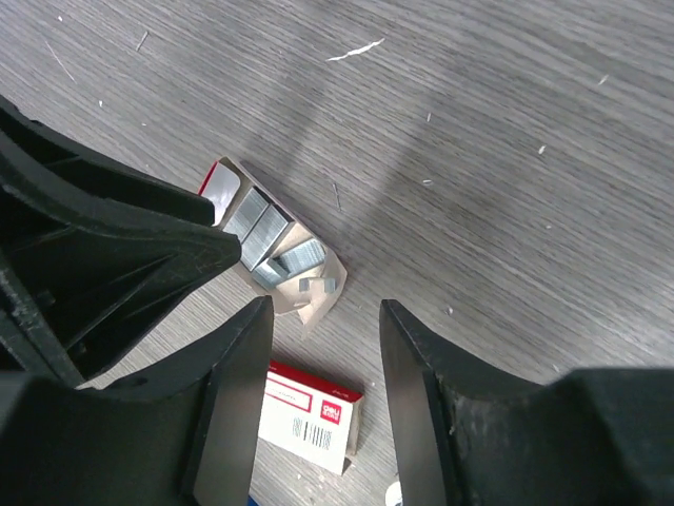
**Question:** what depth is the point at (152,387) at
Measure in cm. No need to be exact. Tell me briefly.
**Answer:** Roughly 7 centimetres from the viewpoint.

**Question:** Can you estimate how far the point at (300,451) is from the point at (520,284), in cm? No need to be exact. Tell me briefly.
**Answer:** Just about 13 centimetres.

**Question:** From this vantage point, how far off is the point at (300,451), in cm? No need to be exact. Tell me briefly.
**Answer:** 20 centimetres or so.

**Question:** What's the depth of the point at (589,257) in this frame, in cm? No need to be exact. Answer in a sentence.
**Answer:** Its depth is about 15 centimetres.

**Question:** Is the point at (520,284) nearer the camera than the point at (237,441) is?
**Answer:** no

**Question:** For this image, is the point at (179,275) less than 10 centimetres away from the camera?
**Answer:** no

